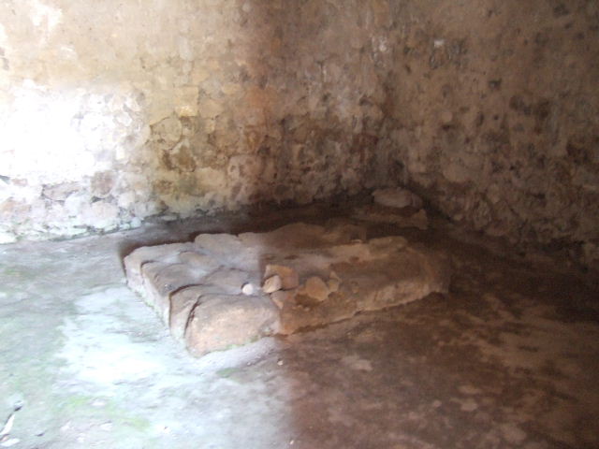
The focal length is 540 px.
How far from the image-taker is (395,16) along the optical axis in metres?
3.14

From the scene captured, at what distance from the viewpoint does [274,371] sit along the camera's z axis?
1759 mm

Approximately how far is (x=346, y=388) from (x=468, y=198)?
157 cm

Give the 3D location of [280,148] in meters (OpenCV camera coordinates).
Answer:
(-0.11, -0.45, 3.22)

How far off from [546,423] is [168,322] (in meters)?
1.27

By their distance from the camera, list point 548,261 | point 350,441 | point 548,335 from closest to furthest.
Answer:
point 350,441 < point 548,335 < point 548,261

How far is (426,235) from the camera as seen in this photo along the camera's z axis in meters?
2.91

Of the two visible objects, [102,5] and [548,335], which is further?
[102,5]

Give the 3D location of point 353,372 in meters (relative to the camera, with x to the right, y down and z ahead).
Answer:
(0.18, 0.48, 1.77)

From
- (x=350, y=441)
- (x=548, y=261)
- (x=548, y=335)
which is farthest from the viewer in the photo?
(x=548, y=261)

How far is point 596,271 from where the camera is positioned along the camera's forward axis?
2322 millimetres

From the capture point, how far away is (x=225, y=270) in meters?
2.15

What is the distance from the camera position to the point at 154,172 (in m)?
2.89

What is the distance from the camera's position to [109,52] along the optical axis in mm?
2646

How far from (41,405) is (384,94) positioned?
2559 millimetres

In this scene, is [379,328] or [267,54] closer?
[379,328]

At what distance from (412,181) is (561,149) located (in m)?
0.98

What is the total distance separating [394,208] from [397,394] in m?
1.62

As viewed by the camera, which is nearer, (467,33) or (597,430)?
(597,430)

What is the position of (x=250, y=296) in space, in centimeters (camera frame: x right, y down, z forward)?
(-18, 26, 196)

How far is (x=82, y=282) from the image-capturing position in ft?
7.63

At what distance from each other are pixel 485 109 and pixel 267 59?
1218 mm

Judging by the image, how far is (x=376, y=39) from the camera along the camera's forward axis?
3.23 m
